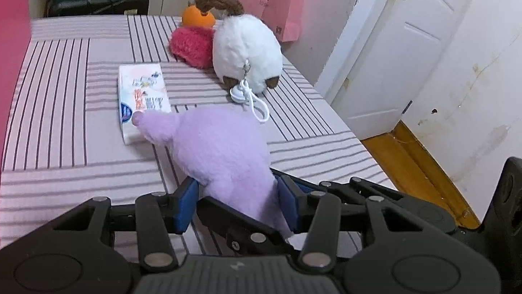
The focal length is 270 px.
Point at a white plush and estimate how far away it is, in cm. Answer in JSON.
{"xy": [247, 51], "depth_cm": 25.9}
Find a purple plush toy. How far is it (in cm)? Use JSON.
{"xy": [218, 148], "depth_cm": 15.2}
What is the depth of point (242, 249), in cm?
11.6
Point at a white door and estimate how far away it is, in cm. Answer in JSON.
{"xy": [413, 21], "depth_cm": 84.8}
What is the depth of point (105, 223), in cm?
7.6
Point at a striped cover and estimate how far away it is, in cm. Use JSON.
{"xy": [63, 119], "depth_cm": 19.8}
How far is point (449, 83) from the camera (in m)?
1.20
